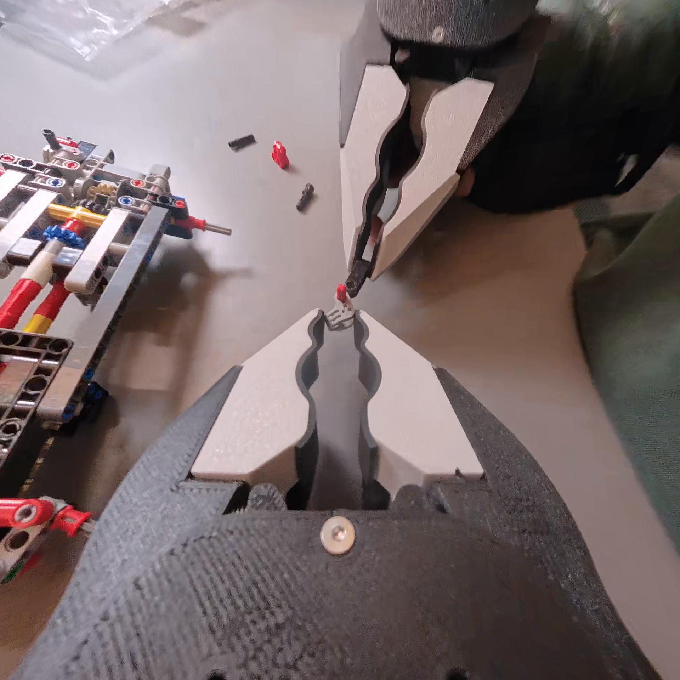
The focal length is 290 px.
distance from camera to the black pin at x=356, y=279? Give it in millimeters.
153 millimeters
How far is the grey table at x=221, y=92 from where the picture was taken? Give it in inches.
10.9 inches
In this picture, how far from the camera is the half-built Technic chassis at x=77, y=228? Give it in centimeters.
14.1 centimeters
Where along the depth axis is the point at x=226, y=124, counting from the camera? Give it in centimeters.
25.6 centimeters
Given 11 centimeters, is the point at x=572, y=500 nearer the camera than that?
nope
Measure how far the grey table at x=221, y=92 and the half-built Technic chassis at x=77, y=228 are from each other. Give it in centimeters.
22.9 centimeters
